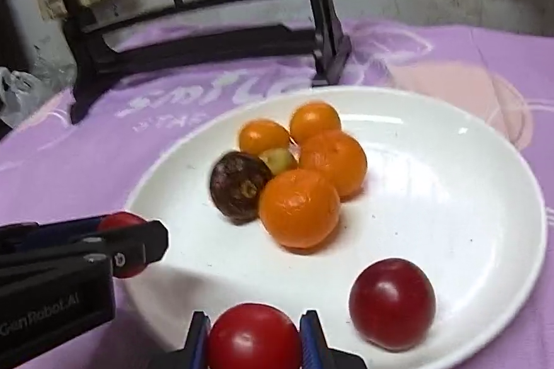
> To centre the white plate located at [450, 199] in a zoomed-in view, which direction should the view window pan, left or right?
Right
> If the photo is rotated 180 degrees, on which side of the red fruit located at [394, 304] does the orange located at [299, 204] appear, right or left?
Right
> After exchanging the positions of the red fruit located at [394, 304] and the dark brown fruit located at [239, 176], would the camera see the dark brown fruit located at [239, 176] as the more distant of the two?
No
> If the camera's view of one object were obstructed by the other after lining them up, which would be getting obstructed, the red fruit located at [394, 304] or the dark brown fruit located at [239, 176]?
The dark brown fruit
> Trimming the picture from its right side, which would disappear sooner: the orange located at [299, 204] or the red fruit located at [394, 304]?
The red fruit
